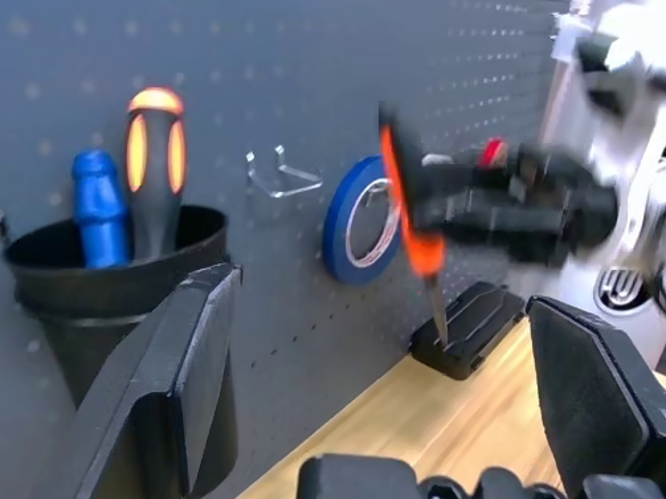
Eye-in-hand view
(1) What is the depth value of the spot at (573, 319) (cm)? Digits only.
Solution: 10.7
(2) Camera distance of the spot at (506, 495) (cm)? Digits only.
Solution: 6.1
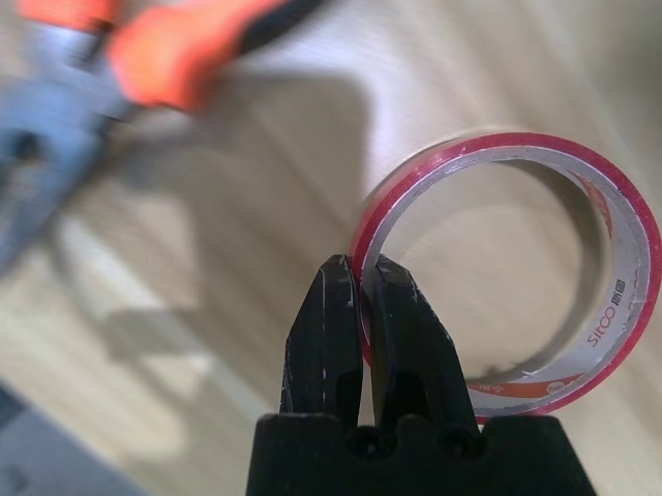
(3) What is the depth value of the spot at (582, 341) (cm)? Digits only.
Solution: 14.1
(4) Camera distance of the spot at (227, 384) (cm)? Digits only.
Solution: 13.4
